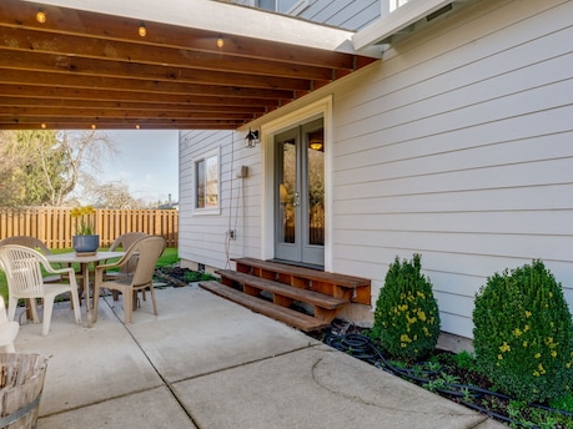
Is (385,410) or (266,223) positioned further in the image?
(266,223)

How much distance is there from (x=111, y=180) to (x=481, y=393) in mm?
20038

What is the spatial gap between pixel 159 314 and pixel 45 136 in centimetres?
1530

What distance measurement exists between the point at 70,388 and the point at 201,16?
3002 millimetres

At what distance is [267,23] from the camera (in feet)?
11.5

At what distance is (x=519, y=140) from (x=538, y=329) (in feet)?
4.63

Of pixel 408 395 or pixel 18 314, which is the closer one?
pixel 408 395

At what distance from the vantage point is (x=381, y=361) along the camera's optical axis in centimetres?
321

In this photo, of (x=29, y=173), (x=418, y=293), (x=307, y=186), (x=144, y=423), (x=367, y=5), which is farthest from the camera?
(x=29, y=173)

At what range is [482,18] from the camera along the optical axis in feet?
10.5

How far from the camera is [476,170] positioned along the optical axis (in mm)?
3157

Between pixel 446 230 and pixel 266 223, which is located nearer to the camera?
pixel 446 230

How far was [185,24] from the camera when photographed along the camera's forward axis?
10.5 feet

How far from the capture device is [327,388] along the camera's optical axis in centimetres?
264

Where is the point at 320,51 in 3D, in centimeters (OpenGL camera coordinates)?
(34, 160, -393)

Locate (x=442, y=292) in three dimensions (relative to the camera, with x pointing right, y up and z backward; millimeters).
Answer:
(1403, -704, -3395)

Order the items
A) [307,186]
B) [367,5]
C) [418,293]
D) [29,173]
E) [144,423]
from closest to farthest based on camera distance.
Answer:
[144,423]
[418,293]
[367,5]
[307,186]
[29,173]

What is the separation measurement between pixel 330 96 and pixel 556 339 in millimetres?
3554

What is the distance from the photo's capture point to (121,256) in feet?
16.5

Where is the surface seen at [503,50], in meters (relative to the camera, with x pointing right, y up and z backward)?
(1.68, 1.25, -3.03)

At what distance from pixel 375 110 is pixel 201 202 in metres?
5.31

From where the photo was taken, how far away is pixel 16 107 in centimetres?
542

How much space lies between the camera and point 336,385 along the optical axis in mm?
2684
